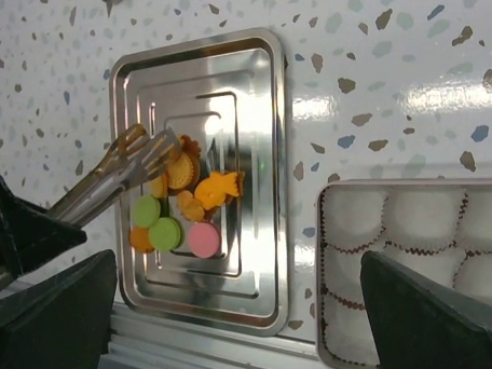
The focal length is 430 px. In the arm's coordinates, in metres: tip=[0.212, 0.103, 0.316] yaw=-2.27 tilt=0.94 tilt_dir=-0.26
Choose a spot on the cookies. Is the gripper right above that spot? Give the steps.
Cookies: at (165, 234)
Going straight down, the gripper lands at: (394, 211)
Error right in the image ≈ -0.283 m
Error up in the image ≈ -0.039 m
Image right, in the arm's axes = (cos(yaw), sin(yaw)) = (cos(-2.27), sin(-2.27)) = (-0.644, -0.765)
Image up, in the arm's axes = (-sin(yaw), cos(yaw)) = (0.765, -0.644)
Move = error right × image right + error up × image up = -0.283 × (-0.644, -0.765) + (-0.039) × (0.765, -0.644) = (0.152, 0.242) m
New position = tip + move = (0.212, 0.103) + (0.152, 0.242) = (0.364, 0.345) m
Length of the move = √(0.152² + 0.242²) = 0.286 m
Lined up (within 0.02 m)? 0.286 ≥ 0.02, so no
